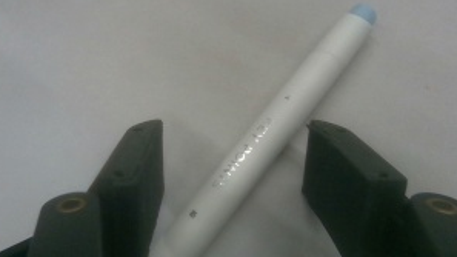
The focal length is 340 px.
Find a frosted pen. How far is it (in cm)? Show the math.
Location: (179, 248)
Edge pixels: (233, 150), (263, 174)
Size in the image = sqrt((263 - 233)**2 + (174 - 150)**2) = 38 px
True size ~ 1.2 cm
Distance = focal length * true size / size in the image = 340 * 1.2 / 38 = 10.7 cm
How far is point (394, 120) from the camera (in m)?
0.116
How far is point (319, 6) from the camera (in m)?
0.139
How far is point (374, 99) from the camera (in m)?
0.120
